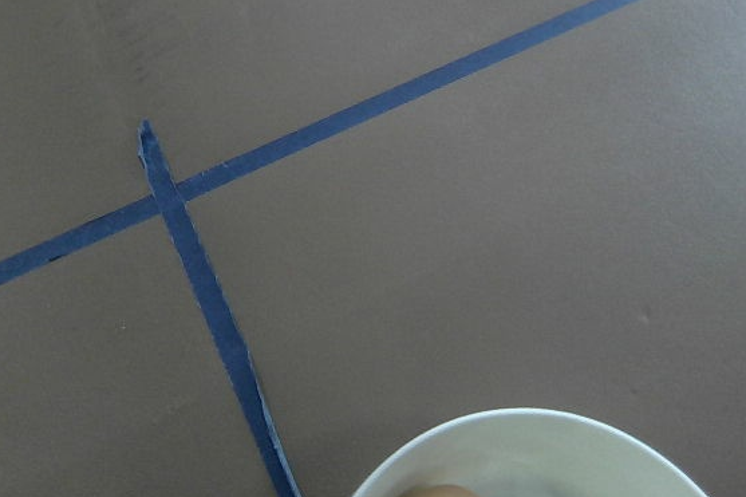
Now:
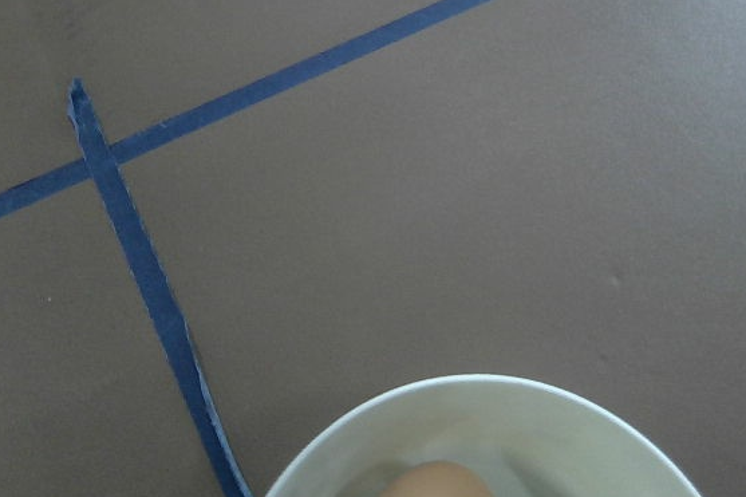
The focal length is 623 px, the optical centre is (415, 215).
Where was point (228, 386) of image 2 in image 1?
[288, 411]
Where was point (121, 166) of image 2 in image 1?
[187, 203]
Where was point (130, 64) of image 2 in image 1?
[193, 108]
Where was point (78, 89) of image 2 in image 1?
[146, 130]
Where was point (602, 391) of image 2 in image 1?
[633, 422]
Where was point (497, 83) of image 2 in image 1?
[533, 129]
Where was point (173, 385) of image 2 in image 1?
[238, 409]
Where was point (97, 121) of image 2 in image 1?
[163, 161]
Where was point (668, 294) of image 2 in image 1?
[695, 331]
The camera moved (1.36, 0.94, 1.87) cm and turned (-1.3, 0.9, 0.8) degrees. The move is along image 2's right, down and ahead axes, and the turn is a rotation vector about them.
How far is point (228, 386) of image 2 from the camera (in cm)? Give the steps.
In image 1: (288, 411)
Lens distortion: small
Without the rotation = (288, 411) rotated by (1.3, -0.9, -0.8) degrees = (281, 398)
Shift in x = 281 - 228 = 53 px
Pixels from centre = 281 - 415 = -134 px
Depth = (focal length * move right - pixels from centre * move ahead) / shift = (623 * 1.36 - (-134) * 1.87) / 53 = (847.28 - (-250.58)) / 53 = 1097.86 / 53 = 20.7 cm
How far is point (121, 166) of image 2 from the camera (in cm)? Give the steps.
In image 1: (187, 203)
Lens distortion: small
Without the rotation = (187, 203) rotated by (1.3, -0.9, -0.8) degrees = (175, 192)
Shift in x = 175 - 121 = 54 px
Pixels from centre = 175 - 415 = -240 px
Depth = (focal length * move right - pixels from centre * move ahead) / shift = (623 * 1.36 - (-240) * 1.87) / 54 = (847.28 - (-448.8)) / 54 = 1296.08 / 54 = 24.0 cm
